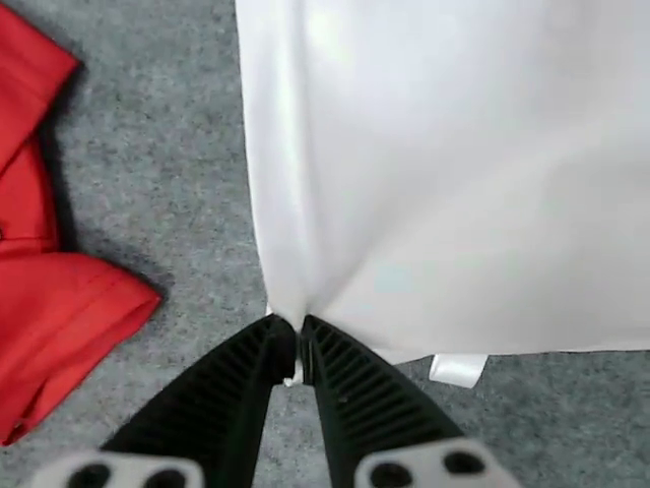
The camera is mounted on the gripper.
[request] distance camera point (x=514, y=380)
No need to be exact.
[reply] The camera is 17 cm from point (x=514, y=380).
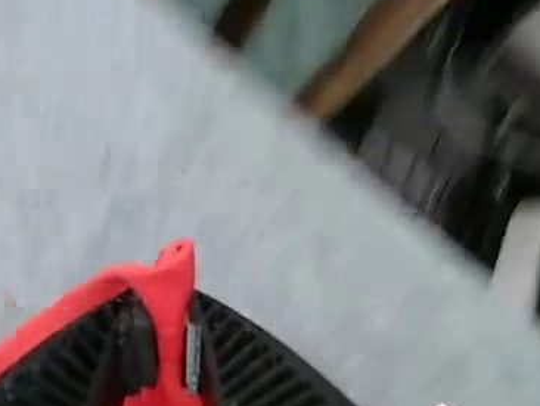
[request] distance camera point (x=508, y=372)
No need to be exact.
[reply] The camera is 48 cm from point (x=508, y=372).
